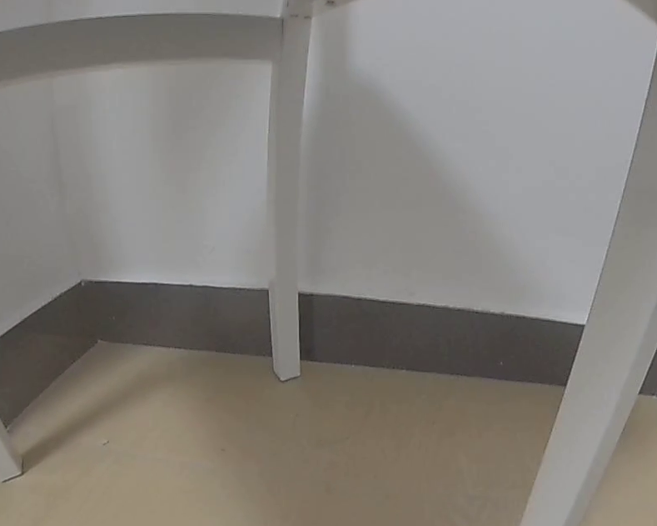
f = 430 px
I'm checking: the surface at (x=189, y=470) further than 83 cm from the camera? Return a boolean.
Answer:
false
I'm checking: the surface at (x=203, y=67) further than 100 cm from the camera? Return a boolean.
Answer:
false
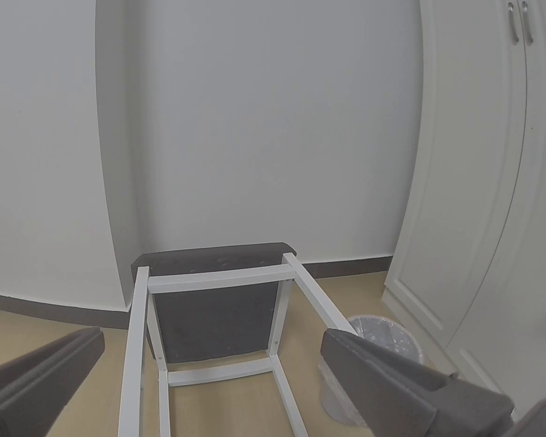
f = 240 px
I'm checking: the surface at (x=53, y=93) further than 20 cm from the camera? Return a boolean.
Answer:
true
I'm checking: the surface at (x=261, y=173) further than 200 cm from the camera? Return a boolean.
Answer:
false
